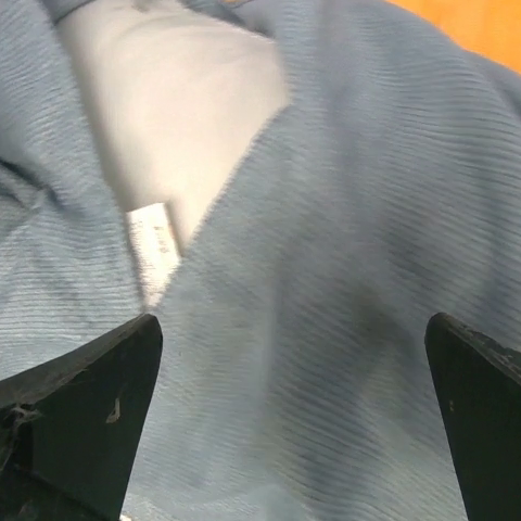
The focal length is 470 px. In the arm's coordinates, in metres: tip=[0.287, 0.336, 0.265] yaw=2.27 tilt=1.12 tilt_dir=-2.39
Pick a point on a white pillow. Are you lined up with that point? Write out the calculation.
White pillow: at (177, 71)
Going straight down, the gripper lands at: (301, 331)
Gap right in the picture: about -0.059 m
Gap up in the picture: about 0.125 m
Picture right, in the arm's axes = (cos(yaw), sin(yaw)) = (cos(2.27), sin(2.27)) = (-0.644, 0.765)
Picture up, in the arm's axes = (-sin(yaw), cos(yaw)) = (-0.765, -0.644)
Move = gap right * picture right + gap up * picture up = -0.059 * (-0.644, 0.765) + 0.125 * (-0.765, -0.644) = (-0.058, -0.126) m
Target = tip + move = (0.287, 0.336) + (-0.058, -0.126) = (0.229, 0.210) m
Length of the move = sqrt((-0.058)^2 + (-0.126)^2) = 0.139 m
Lined up (within 0.02 m)? 0.139 >= 0.02, so no
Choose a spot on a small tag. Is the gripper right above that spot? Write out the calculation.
Small tag: at (151, 236)
Going straight down, the gripper lands at: (301, 331)
Gap right in the picture: about -0.069 m
Gap up in the picture: about 0.045 m
Picture right, in the arm's axes = (cos(yaw), sin(yaw)) = (cos(2.27), sin(2.27)) = (-0.644, 0.765)
Picture up, in the arm's axes = (-sin(yaw), cos(yaw)) = (-0.765, -0.644)
Move = gap right * picture right + gap up * picture up = -0.069 * (-0.644, 0.765) + 0.045 * (-0.765, -0.644) = (0.010, -0.082) m
Target = tip + move = (0.287, 0.336) + (0.010, -0.082) = (0.297, 0.254) m
Length of the move = sqrt(0.010^2 + (-0.082)^2) = 0.083 m
Lined up (within 0.02 m)? 0.083 >= 0.02, so no
